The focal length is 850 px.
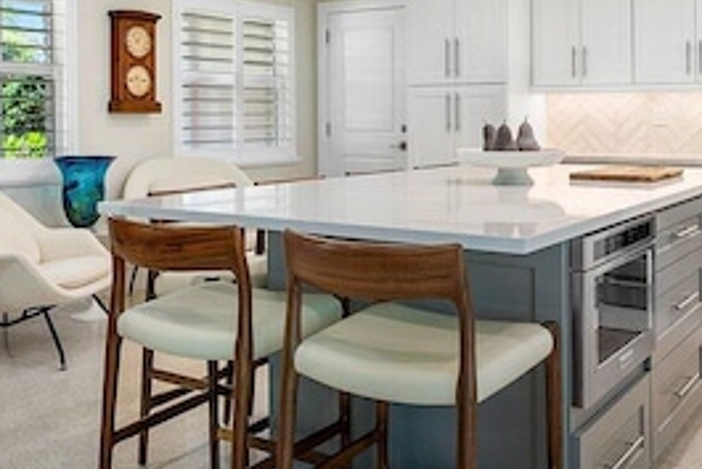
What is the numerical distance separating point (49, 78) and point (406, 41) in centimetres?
259

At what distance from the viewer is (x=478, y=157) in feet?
9.95

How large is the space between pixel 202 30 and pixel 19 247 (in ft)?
8.12

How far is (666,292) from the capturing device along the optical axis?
9.15ft

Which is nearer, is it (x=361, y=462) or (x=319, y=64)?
(x=361, y=462)

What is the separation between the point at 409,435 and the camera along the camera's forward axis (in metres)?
2.42

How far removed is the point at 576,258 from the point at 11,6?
4.09 meters

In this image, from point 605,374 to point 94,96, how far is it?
4.05 metres

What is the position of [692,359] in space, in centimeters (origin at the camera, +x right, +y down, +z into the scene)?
(122, 43, 313)

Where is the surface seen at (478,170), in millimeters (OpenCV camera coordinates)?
(591, -305, 3941)

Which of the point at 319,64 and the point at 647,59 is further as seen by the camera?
the point at 319,64

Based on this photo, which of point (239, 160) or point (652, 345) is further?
point (239, 160)

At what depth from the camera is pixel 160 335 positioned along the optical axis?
7.27 ft

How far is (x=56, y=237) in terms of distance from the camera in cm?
465

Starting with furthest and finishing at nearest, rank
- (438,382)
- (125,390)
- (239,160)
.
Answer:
(239,160) → (125,390) → (438,382)

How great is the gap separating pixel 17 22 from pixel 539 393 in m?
4.10

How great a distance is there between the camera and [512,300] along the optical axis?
220 centimetres

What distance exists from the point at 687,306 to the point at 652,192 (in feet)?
1.56

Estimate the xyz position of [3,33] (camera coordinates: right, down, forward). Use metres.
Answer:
(-2.07, -1.20, 4.94)

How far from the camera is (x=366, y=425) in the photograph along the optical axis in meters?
2.54

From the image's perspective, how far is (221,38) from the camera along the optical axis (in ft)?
21.0

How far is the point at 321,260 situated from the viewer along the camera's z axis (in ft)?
6.09

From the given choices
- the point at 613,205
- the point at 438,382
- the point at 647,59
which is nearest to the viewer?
the point at 438,382
